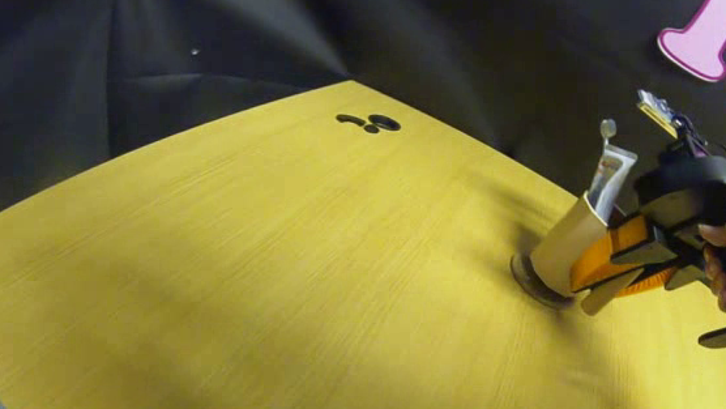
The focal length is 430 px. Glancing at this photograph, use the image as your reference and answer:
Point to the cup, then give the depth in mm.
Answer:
(568, 243), 377 mm

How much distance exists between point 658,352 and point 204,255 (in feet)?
1.728

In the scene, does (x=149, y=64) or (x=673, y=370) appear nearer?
(x=673, y=370)

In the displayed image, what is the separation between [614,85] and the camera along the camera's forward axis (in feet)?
1.804

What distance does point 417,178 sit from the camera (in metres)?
0.545

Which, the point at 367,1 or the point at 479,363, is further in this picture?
the point at 367,1

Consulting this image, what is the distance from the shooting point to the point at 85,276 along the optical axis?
0.248 metres

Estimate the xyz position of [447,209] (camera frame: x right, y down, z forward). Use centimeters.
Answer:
(10.2, 0.6, 49.9)

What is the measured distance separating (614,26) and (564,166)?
0.995ft

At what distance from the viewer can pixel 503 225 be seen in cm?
51.6

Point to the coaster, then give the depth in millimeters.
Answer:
(532, 280), 413 millimeters

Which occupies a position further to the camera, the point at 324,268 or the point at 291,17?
the point at 291,17

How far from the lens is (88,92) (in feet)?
1.900

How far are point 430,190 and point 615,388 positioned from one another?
34.5 centimetres

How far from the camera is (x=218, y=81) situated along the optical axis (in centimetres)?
72.8

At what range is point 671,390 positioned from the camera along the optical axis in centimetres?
34.4

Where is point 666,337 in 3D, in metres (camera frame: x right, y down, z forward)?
(0.414, 0.188, 0.430)

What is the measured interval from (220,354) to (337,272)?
133mm

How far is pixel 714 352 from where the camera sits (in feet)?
1.451
